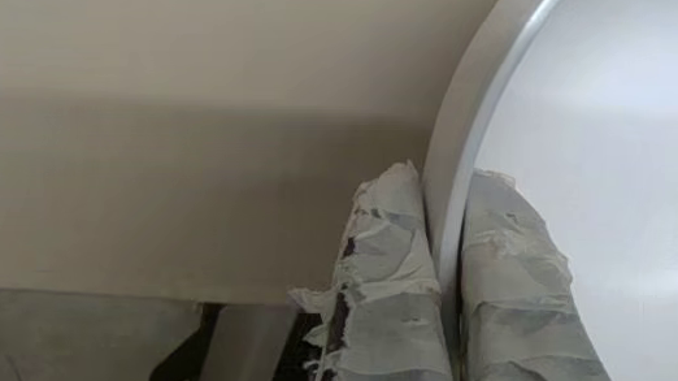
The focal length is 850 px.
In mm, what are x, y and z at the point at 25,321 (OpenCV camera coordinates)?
(-426, 180, 1148)

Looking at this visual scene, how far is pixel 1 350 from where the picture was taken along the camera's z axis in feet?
3.794

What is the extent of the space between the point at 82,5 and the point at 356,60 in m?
0.065

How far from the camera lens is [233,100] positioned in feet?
0.680

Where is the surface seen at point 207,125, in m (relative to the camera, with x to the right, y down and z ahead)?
(-0.032, -0.015, 0.208)

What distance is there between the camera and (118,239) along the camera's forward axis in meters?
0.214

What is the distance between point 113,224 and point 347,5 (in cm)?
7.9

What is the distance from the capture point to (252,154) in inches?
8.30

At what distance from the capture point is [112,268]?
0.216 metres

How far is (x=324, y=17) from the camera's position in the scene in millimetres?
204

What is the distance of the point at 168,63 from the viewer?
0.668 ft

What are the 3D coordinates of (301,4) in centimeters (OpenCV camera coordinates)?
(-0.8, -4.3, 20.3)

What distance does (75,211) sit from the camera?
212mm

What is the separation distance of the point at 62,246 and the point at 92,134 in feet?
0.101

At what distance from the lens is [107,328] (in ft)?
3.807
